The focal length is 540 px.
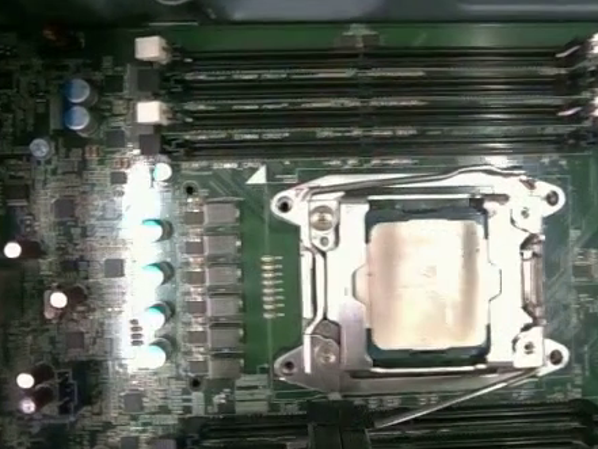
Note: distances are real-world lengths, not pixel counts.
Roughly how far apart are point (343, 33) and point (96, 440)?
16.6 centimetres

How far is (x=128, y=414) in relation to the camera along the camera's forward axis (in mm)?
187

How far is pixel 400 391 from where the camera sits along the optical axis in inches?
7.39

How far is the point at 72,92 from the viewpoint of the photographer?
0.582ft

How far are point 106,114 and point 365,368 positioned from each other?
12.5 cm

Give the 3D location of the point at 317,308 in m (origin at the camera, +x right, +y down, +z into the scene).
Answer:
(0.007, 0.029, 0.184)

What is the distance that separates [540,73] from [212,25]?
0.383 ft

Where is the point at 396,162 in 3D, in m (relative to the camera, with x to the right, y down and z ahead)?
(0.034, -0.022, 0.188)

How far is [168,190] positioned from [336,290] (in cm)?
6.8

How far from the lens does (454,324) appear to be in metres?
0.182

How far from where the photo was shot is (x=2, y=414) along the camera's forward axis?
0.606 feet

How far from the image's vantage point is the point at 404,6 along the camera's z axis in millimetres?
180

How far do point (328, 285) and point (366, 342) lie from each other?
23 millimetres

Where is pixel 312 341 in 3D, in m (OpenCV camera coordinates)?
(0.005, 0.040, 0.185)

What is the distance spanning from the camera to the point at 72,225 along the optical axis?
18.6cm

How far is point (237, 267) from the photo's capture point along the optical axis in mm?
184

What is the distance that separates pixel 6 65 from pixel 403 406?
0.182 meters

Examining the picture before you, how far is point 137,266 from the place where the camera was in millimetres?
187
